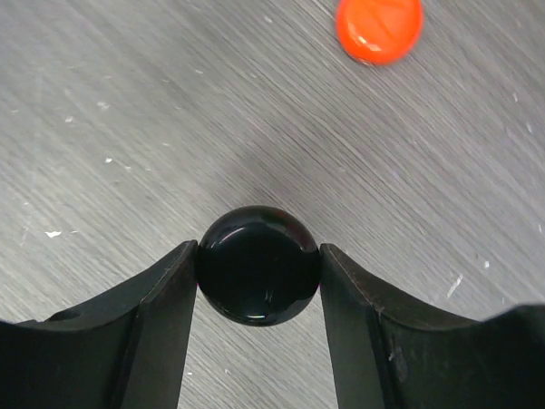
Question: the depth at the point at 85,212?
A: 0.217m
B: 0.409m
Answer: A

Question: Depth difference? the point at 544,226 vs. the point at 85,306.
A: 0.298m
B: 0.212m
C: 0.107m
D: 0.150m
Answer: D

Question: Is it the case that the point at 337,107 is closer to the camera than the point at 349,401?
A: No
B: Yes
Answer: A

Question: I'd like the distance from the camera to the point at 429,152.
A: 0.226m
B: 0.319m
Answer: A

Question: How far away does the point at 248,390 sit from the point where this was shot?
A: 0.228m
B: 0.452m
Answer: A

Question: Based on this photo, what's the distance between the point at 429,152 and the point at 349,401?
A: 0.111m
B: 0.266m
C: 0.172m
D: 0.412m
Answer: C

